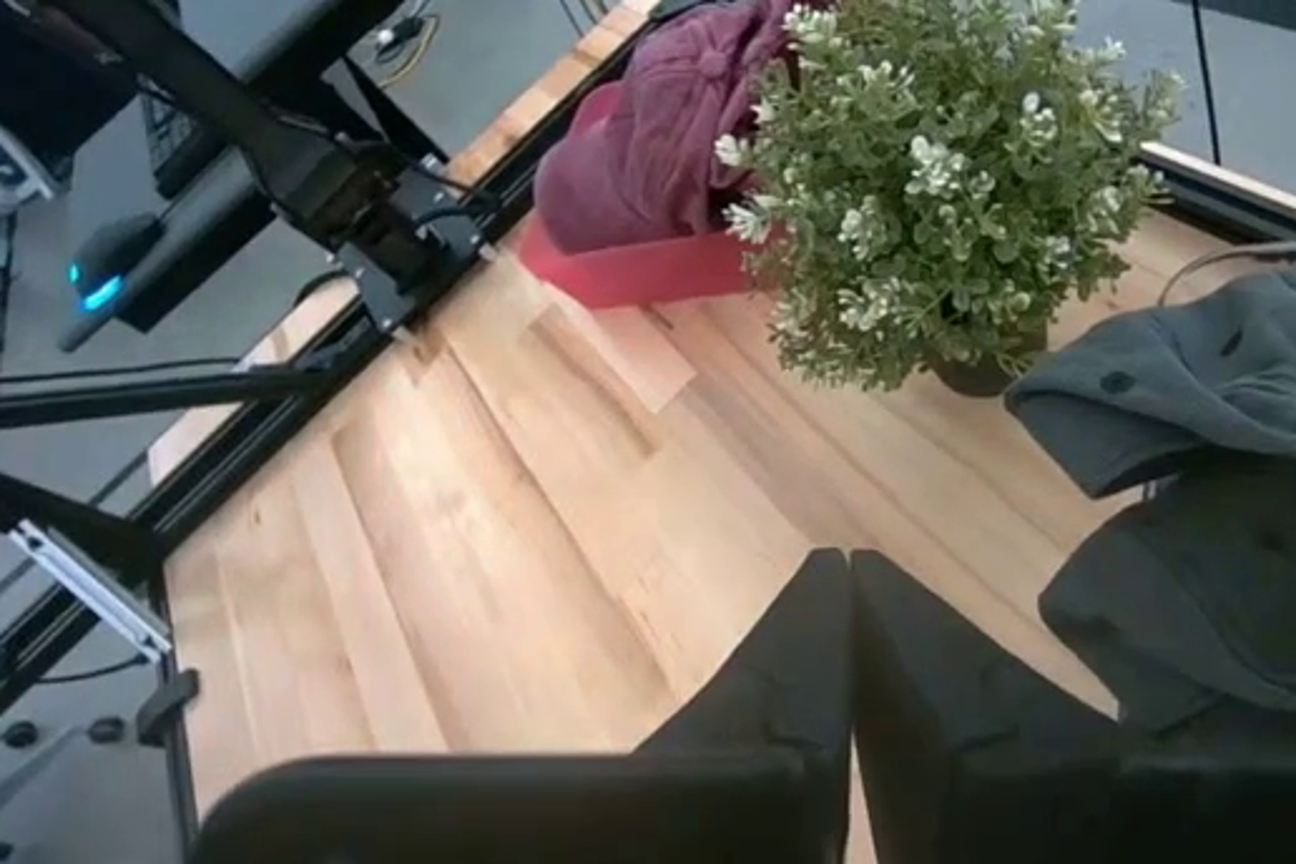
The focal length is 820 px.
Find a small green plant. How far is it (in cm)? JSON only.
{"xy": [955, 187], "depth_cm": 28.8}
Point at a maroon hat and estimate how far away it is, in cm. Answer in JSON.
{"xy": [631, 179], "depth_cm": 53.1}
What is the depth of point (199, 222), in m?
0.94
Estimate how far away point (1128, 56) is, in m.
1.68
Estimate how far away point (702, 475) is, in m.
0.52
